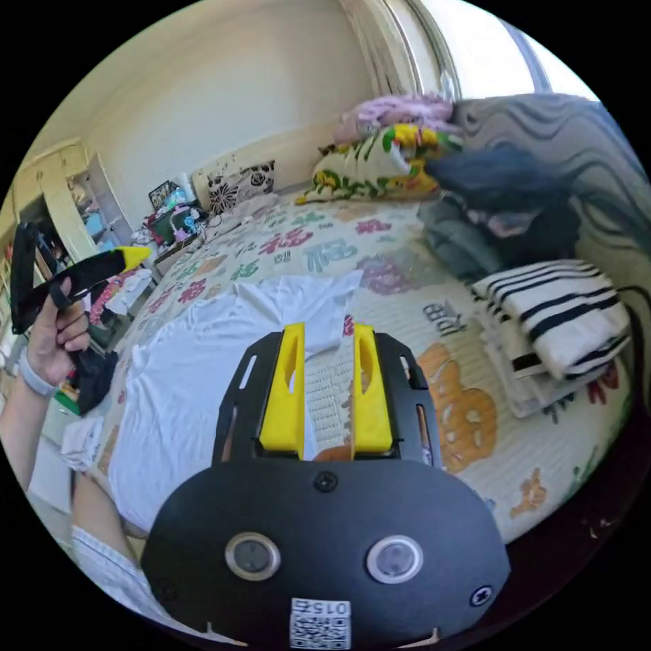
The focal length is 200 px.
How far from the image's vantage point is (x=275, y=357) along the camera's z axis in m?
0.092

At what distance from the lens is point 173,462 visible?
0.698 ft

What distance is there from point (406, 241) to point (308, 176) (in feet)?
5.129

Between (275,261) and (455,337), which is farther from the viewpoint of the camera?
(275,261)

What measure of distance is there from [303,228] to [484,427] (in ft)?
2.511

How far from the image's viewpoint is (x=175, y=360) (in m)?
0.378

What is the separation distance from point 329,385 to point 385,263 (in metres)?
0.297

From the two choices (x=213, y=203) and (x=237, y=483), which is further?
(x=213, y=203)

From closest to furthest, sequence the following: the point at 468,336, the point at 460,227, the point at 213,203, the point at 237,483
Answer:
the point at 237,483, the point at 468,336, the point at 460,227, the point at 213,203

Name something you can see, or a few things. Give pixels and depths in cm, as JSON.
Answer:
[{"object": "t-shirt", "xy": [202, 360], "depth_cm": 35.1}]

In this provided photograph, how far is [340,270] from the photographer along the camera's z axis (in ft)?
1.418

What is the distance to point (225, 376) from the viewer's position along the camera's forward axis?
12.13 inches

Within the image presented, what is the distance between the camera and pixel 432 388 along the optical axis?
215mm

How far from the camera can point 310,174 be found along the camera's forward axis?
4.860ft

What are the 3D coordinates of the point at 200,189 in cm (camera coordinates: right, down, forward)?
(-120.4, -131.4, 143.1)

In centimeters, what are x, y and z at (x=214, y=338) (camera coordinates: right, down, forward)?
(-23.8, 2.5, 38.4)

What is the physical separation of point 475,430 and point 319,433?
185mm

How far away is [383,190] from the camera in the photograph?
0.705 meters
